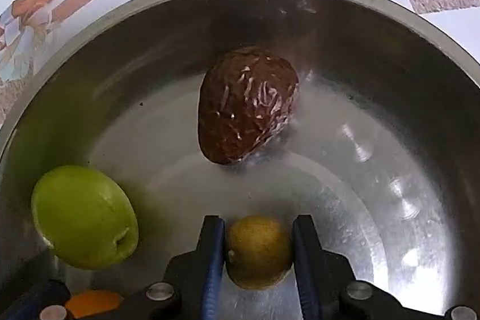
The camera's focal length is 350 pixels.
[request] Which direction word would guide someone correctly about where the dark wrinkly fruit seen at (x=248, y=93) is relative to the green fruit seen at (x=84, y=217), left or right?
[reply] Right
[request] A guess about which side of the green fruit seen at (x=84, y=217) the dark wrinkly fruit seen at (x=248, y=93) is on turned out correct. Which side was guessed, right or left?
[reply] Right
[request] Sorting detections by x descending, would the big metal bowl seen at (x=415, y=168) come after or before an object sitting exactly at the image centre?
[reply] Before
